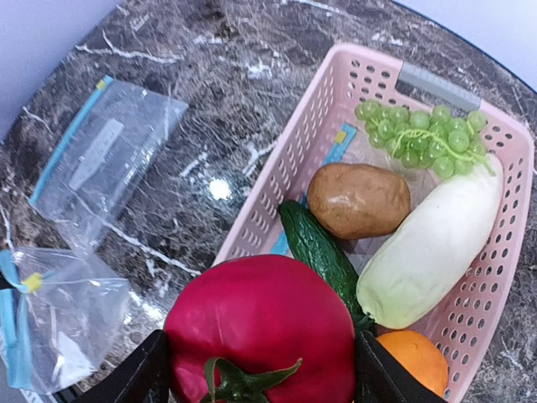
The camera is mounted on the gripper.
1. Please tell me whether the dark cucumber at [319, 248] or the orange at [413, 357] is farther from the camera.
dark cucumber
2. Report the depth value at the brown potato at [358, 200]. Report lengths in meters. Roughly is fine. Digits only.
0.22
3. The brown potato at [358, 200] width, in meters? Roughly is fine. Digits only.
0.06
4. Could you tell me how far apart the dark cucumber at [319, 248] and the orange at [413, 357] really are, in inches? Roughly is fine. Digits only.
5
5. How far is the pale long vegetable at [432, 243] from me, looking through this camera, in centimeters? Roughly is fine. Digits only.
18
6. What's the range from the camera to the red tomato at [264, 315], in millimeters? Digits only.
74
